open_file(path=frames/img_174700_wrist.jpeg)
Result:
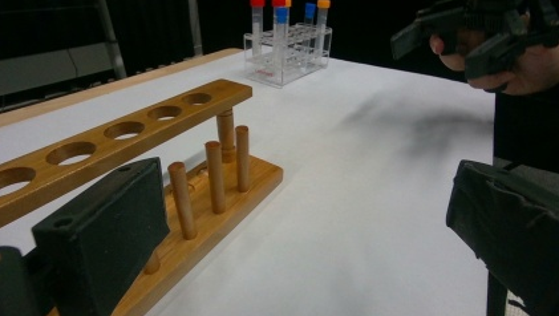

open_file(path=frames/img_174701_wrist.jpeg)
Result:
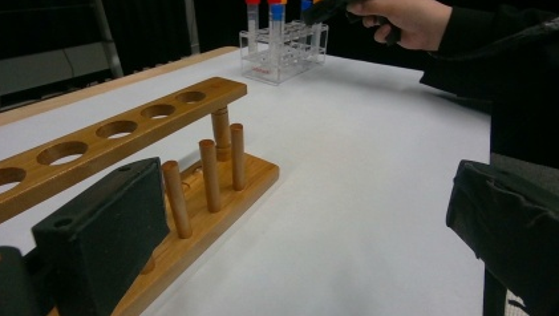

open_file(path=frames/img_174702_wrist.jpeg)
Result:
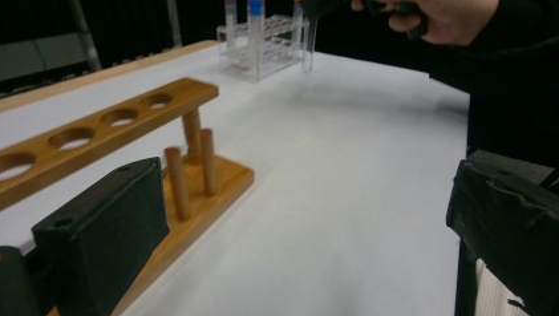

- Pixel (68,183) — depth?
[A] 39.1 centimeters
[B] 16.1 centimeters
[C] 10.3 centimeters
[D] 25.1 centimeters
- [D]
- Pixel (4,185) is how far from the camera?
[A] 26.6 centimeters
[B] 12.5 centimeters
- [B]
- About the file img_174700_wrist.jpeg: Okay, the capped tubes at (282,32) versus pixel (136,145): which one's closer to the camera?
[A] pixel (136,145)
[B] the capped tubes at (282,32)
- [A]
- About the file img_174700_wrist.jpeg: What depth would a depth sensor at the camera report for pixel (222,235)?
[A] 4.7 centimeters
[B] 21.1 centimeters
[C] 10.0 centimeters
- [B]
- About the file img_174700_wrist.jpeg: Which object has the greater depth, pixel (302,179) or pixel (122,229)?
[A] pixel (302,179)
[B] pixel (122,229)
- [A]
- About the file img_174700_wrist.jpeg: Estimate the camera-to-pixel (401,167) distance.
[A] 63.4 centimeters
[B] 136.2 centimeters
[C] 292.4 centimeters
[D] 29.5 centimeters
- [D]
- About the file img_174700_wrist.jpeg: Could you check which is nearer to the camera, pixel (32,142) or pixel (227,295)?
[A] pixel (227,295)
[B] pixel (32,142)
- [A]
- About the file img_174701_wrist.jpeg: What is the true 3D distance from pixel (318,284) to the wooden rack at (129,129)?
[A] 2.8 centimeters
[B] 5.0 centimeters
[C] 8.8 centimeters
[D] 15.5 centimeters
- [D]
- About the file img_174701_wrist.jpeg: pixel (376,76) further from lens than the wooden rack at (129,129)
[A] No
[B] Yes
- [B]
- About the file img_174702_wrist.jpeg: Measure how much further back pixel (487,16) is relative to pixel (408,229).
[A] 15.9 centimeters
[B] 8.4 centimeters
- [B]
